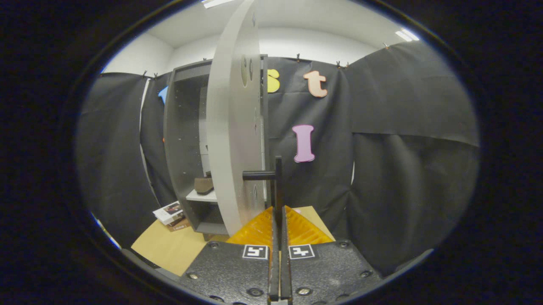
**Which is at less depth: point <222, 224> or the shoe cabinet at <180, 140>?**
the shoe cabinet at <180, 140>

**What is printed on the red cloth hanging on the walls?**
The cloth is black, not red.

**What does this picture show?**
A gripper with orange fingers is in front of a grey cabinet whose pale door stands open, with black cloth hanging behind it.

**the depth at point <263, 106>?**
17.1 inches

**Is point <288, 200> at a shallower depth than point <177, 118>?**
no

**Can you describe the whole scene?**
A wide, round fisheye view shows a tall cabinet with its door open and a small brown object on a shelf inside. Black cloth covers the walls around it, with colourful letter shapes fixed to the cloth. In the foreground are the gripper's orange fingers and two black-and-white square markers.

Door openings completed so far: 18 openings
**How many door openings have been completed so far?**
18 door openings have been completed so far.

